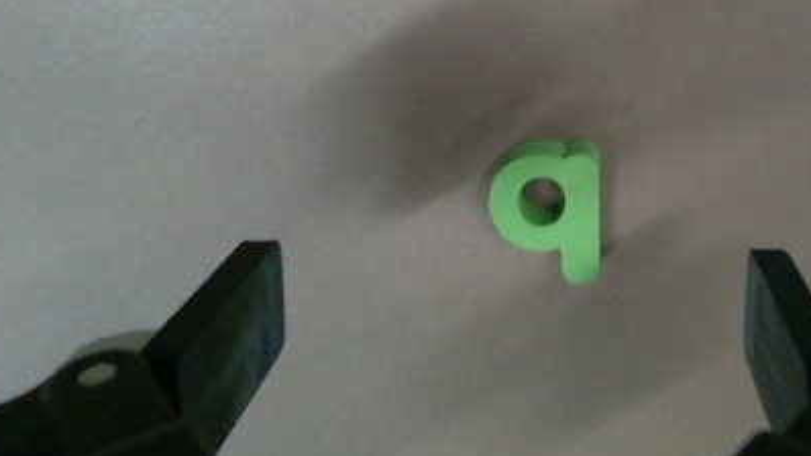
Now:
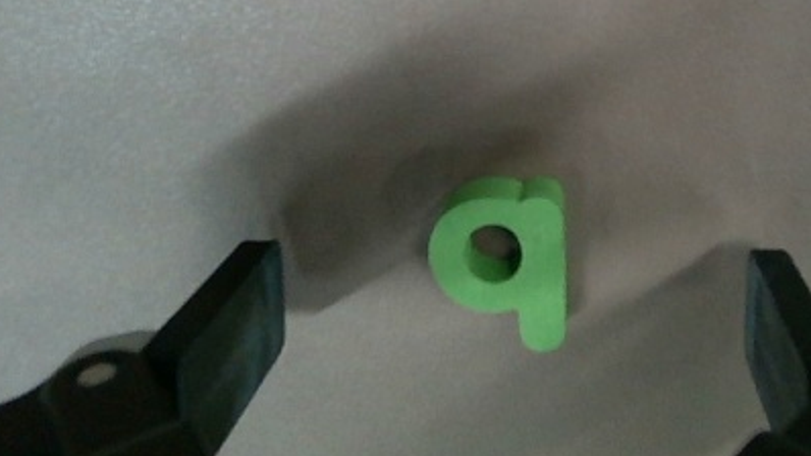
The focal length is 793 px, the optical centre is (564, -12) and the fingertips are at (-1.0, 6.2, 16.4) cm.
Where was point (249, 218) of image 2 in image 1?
[331, 161]
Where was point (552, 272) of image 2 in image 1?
[590, 219]
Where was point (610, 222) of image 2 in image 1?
[640, 173]
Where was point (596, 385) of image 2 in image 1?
[624, 317]
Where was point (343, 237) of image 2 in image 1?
[414, 181]
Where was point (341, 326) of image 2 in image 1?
[410, 258]
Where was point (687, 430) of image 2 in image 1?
[701, 360]
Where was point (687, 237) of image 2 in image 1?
[705, 187]
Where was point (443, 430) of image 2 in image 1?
[495, 351]
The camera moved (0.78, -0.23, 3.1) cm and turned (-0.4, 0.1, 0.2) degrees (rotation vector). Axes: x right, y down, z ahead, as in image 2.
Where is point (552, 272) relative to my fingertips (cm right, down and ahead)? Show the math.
Match in image 1: (590, 219)
Lens distortion: small
Corrected for the turn = (590, 219) rotated by (0.4, -0.1, -0.2) degrees = (589, 213)
Parallax in y = 213 − 272 = -59 px
Pixels from centre = 213 − (-12) = 225 px
Depth = (focal length × move down − pixels from centre × move ahead) / parallax = (793 × (-0.23) − 225 × 3.1) / (-59) = (-182.39 − 697.5) / (-59) = -879.89 / (-59) = 14.9 cm
Right of the camera = (x − centre x) × depth / focal length = (552 − 564) × 14.9 / 793 = -0.2 cm
Down from the camera = (y − centre y) × depth / focal length = (272 − (-12)) × 14.9 / 793 = 5.3 cm
From the fingertips = (right, down, depth) − fingertips = (-0.2, 5.3, 14.9) − (-1.0, 6.2, 16.4) = (0.8, -0.9, -1.5) cm
Between the fingers? yes
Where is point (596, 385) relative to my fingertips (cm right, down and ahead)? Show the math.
Match in image 1: (624, 317)
Lens distortion: small
Corrected for the turn = (624, 317) rotated by (0.4, -0.1, -0.2) degrees = (624, 310)
Parallax in y = 310 − 385 = -75 px
Pixels from centre = 310 − (-12) = 322 px
Depth = (focal length × move down − pixels from centre × move ahead) / parallax = (793 × (-0.23) − 322 × 3.1) / (-75) = (-182.39 − 998.2) / (-75) = -1180.59 / (-75) = 15.7 cm
Right of the camera = (x − centre x) × depth / focal length = (596 − 564) × 15.7 / 793 = 0.6 cm
Down from the camera = (y − centre y) × depth / focal length = (385 − (-12)) × 15.7 / 793 = 7.9 cm
From the fingertips = (right, down, depth) − fingertips = (0.6, 7.9, 15.7) − (-1.0, 6.2, 16.4) = (1.6, 1.7, -0.7) cm
Between the fingers? maybe
